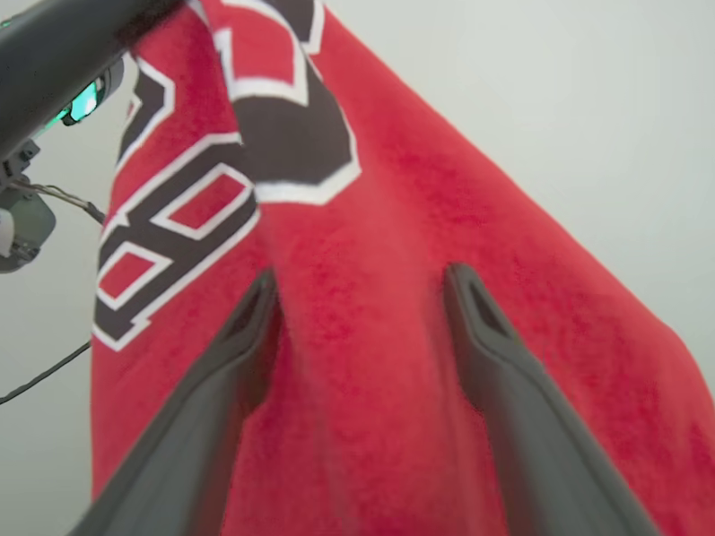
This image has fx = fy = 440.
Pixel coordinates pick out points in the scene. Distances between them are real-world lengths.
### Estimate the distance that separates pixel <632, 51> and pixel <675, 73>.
4.3 cm.

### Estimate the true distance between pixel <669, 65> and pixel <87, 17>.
47.4 cm.

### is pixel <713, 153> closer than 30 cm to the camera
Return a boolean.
False

